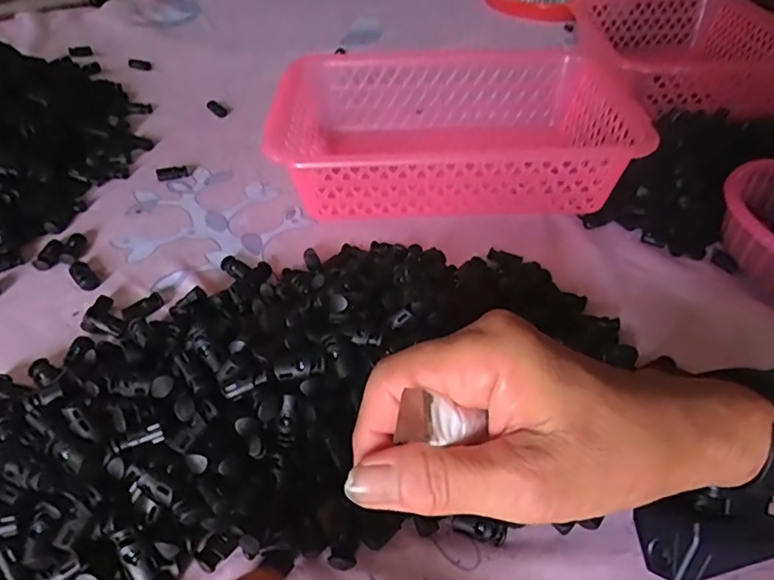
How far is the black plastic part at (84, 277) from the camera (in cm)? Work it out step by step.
Edges: (73, 262), (95, 289)
Physical size: about 2.6 cm
Apparent size = sqrt((95 - 73)^2 + (289 - 262)^2) = 35 px
Focal length: about 550 px
Depth = focal length * physical size / apparent size = 550 * 2.6 / 35 = 40.9 cm
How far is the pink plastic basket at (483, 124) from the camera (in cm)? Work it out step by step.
Edges: (261, 144), (657, 134)
Physical size: about 37.1 cm
Apparent size = sqrt((657 - 261)^2 + (144 - 134)^2) = 396 px
Depth = focal length * physical size / apparent size = 550 * 37.1 / 396 = 51.5 cm
